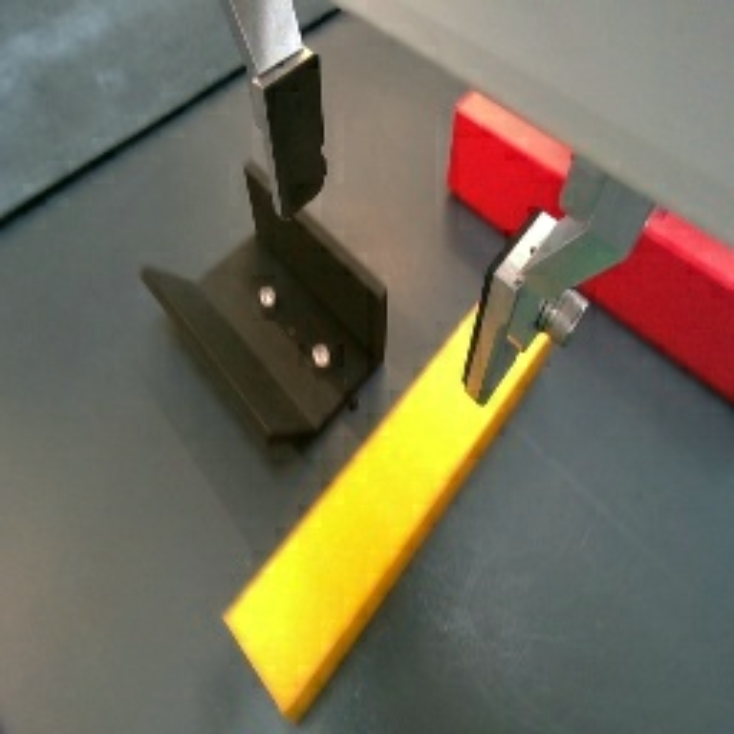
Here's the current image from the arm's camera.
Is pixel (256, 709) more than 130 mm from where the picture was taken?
yes

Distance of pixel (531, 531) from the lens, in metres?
0.228

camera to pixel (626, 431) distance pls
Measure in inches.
9.9

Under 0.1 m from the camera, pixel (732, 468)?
no

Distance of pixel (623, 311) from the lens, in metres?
0.277

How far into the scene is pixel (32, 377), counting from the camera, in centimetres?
27.6

